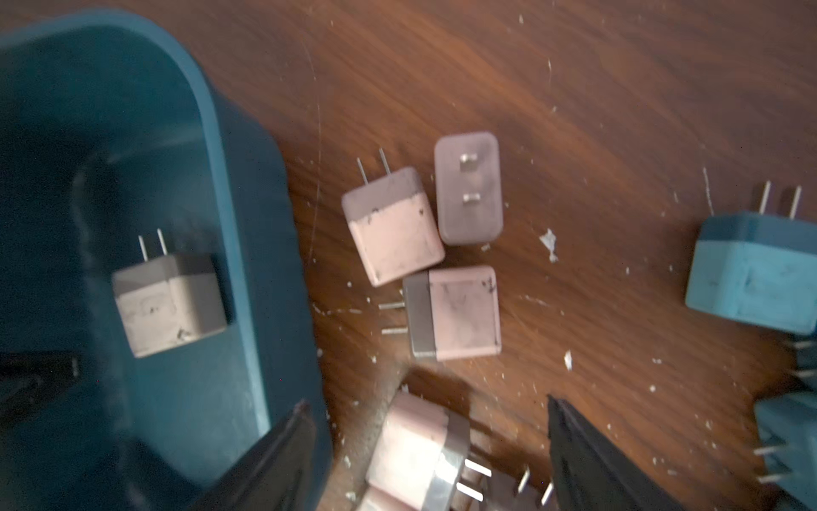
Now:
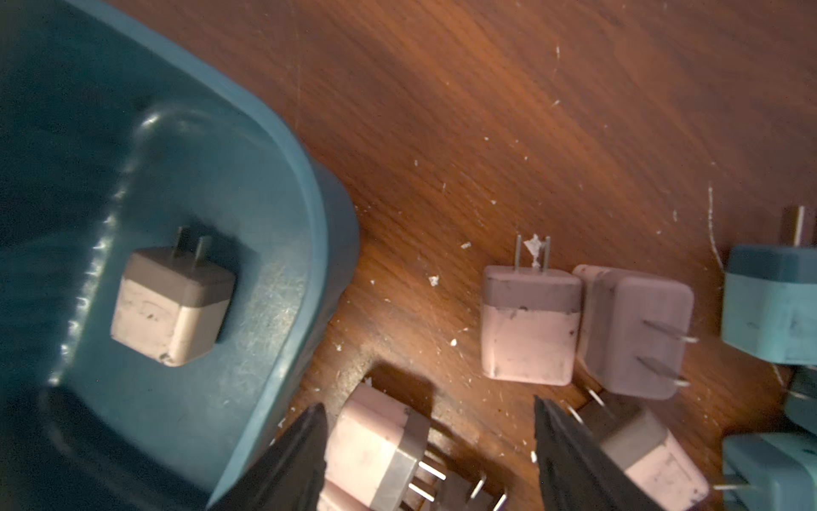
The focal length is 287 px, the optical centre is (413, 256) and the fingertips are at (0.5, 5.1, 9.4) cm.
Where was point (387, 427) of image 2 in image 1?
[430, 428]
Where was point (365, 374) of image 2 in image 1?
[401, 382]
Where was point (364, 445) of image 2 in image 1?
[411, 448]
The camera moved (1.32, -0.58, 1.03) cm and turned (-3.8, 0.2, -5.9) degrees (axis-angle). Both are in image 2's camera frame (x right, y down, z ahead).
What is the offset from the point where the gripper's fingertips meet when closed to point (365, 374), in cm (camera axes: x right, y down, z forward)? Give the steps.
Same point in image 1: (401, 382)
Lens distortion: small
Without the rotation = (401, 382) rotated by (3.8, -0.2, 5.9) degrees = (389, 358)
Shift in x = 389 - 365 = 24 px
Pixels from centre = 389 - 413 = -24 px
Depth = (focal length * move right - pixels from centre * move ahead) / shift = (287 * 1.32 - (-24) * 1.03) / 24 = (378.84 - (-24.72)) / 24 = 403.56 / 24 = 16.8 cm
Right of the camera ≈ -2.8 cm
Down from the camera ≈ 6.5 cm
From the fingertips = (right, down, depth) - fingertips = (-2.8, 6.5, 16.8) - (0.5, 5.1, 9.4) = (-3.3, 1.4, 7.4) cm
Between the fingers? no
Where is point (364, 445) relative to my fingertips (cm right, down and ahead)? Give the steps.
Same point in image 1: (411, 448)
Lens distortion: small
Without the rotation = (411, 448) rotated by (3.8, -0.2, 5.9) degrees = (392, 420)
Shift in x = 392 - 364 = 28 px
Pixels from centre = 392 - 413 = -21 px
Depth = (focal length * move right - pixels from centre * move ahead) / shift = (287 * 1.32 - (-21) * 1.03) / 28 = (378.84 - (-21.63)) / 28 = 400.47 / 28 = 14.3 cm
Right of the camera ≈ -2.4 cm
Down from the camera ≈ 8.8 cm
From the fingertips = (right, down, depth) - fingertips = (-2.4, 8.8, 14.3) - (0.5, 5.1, 9.4) = (-2.9, 3.7, 4.9) cm
Between the fingers? no
